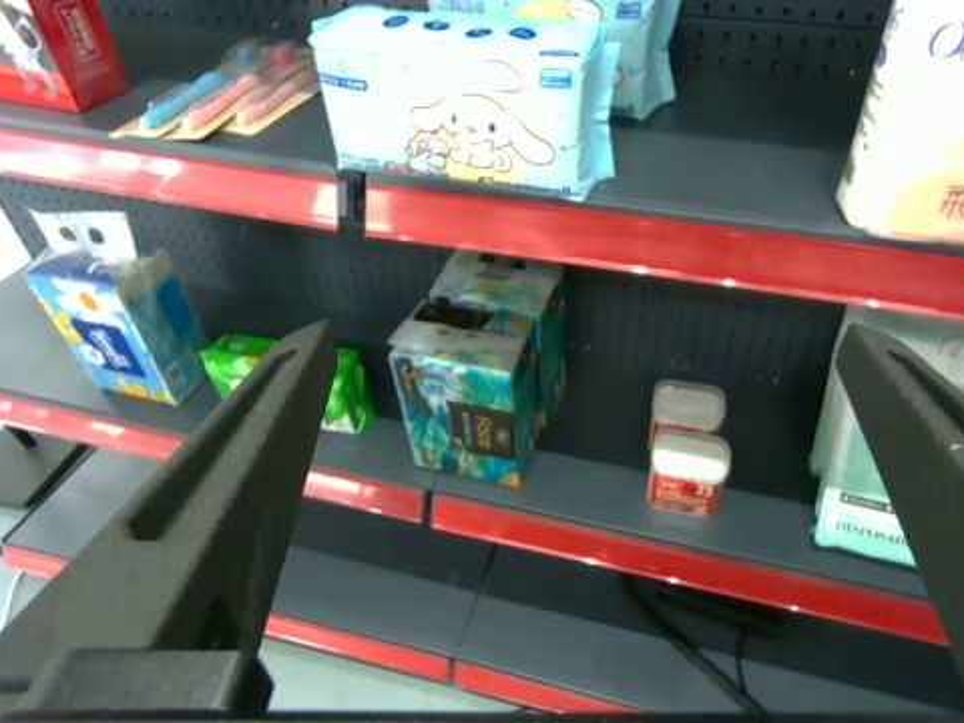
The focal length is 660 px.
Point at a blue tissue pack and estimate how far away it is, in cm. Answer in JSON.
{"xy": [468, 97], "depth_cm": 43.7}
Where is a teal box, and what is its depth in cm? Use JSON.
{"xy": [464, 364], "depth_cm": 65.3}
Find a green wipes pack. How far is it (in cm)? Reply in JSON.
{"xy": [231, 358], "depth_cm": 77.5}
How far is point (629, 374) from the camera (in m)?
0.891
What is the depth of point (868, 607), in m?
0.685
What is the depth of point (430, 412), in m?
0.712
